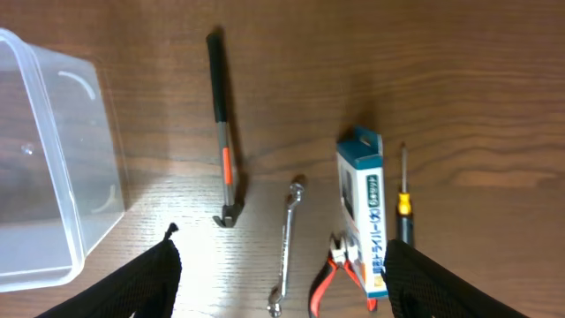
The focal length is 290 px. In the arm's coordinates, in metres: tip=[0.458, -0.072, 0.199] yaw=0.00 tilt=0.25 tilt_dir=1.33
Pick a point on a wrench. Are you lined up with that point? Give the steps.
Wrench: at (277, 295)
Spot straight below the gripper: (268, 153)
Offset right in the picture ~ 0.010 m
Offset up in the picture ~ -0.170 m
Picture right, in the arm's axes = (cos(yaw), sin(yaw)) = (cos(0.00), sin(0.00)) = (1.000, 0.000)
Picture up, in the arm's axes = (-sin(yaw), cos(yaw)) = (0.000, 1.000)
Move = offset right * picture right + offset up * picture up = 0.010 * (1.000, 0.000) + (-0.170) * (0.000, 1.000) = (0.010, -0.170) m
Target = tip + move = (0.458, -0.072) + (0.010, -0.170) = (0.468, -0.242) m
Length of the move = sqrt(0.010**2 + (-0.170)**2) = 0.170 m
Lined up (within 0.02 m)? 0.170 >= 0.02, so no
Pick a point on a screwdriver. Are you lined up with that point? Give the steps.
Screwdriver: at (404, 216)
Spot straight below the gripper: (268, 153)
Offset right in the picture ~ 0.149 m
Offset up in the picture ~ -0.070 m
Picture right, in the arm's axes = (cos(yaw), sin(yaw)) = (cos(0.00), sin(0.00)) = (1.000, 0.000)
Picture up, in the arm's axes = (-sin(yaw), cos(yaw)) = (0.000, 1.000)
Move = offset right * picture right + offset up * picture up = 0.149 * (1.000, 0.000) + (-0.070) * (0.000, 1.000) = (0.149, -0.070) m
Target = tip + move = (0.458, -0.072) + (0.149, -0.070) = (0.607, -0.142) m
Length of the move = sqrt(0.149**2 + (-0.070)**2) = 0.165 m
Lined up (within 0.02 m)? 0.165 >= 0.02, so no
